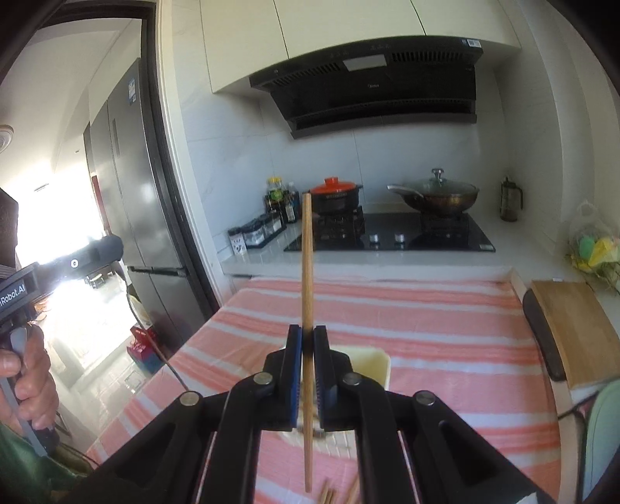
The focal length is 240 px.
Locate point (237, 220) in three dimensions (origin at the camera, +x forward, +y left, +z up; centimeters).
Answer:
(100.8, 30.3, 21.2)

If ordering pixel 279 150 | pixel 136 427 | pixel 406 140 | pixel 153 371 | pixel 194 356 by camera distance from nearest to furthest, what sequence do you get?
1. pixel 136 427
2. pixel 194 356
3. pixel 406 140
4. pixel 279 150
5. pixel 153 371

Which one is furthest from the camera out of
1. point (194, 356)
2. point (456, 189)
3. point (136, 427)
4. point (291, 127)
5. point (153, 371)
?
point (153, 371)

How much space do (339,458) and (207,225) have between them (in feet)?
2.775

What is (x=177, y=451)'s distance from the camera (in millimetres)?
43

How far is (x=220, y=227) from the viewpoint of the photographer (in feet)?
2.994

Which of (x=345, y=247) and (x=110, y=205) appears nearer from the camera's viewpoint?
(x=345, y=247)

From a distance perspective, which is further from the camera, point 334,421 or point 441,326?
point 441,326

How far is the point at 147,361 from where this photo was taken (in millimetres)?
1411

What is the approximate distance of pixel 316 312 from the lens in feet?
1.987

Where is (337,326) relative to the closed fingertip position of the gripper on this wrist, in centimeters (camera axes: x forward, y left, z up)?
(41.3, -7.2, -10.0)

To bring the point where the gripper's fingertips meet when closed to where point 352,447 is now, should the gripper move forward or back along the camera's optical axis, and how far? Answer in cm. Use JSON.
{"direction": "forward", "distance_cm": 10.8}

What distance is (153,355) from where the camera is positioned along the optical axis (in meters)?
1.462

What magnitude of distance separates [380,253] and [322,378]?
0.681 meters

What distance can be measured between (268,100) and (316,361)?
4.537 feet

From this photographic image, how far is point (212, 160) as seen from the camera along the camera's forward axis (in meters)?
0.843

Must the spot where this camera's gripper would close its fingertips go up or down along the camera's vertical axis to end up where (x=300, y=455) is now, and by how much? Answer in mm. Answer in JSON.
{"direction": "down", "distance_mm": 251}

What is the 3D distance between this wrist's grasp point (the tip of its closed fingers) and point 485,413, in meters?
0.372

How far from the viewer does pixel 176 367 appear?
49.5 centimetres

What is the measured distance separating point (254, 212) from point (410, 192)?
74.0 cm

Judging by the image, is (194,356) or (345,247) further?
(345,247)

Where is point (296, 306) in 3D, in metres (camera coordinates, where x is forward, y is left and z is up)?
(0.650, 0.026, -0.104)

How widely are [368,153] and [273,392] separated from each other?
1173 mm

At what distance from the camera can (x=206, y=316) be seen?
1045 millimetres

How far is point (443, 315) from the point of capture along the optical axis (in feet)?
1.594

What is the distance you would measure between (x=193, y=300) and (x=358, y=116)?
3.738 ft

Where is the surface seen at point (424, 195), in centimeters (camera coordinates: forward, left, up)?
(67.1, -37.8, 23.2)
